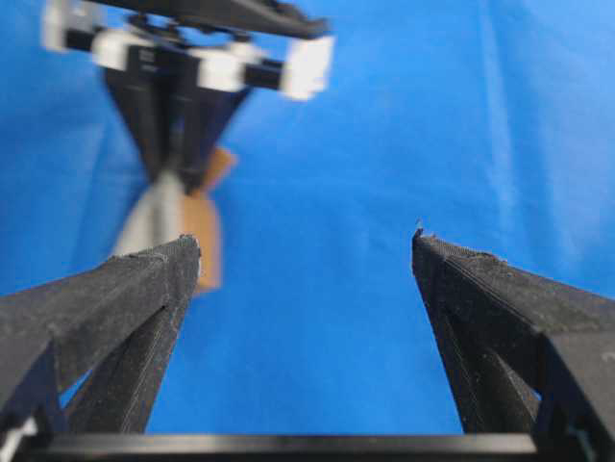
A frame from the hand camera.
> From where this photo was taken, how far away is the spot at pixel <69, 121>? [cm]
The depth is 42 centimeters.
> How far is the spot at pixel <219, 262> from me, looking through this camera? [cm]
Estimated at 36 centimeters.
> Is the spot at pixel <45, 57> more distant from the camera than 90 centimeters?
no
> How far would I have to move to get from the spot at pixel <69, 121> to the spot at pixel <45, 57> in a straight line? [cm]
They're about 7 centimeters apart.
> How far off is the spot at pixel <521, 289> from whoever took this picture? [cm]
Close to 11 centimeters.
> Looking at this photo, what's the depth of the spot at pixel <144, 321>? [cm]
That's 14 centimeters.
